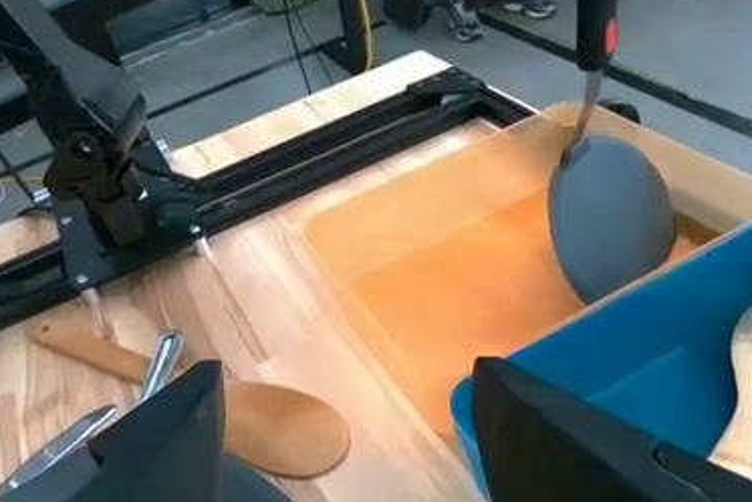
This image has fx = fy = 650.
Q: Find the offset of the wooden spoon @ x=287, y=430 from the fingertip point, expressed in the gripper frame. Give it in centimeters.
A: 1.7 centimetres to the left, then 19.1 centimetres down, then 26.3 centimetres forward
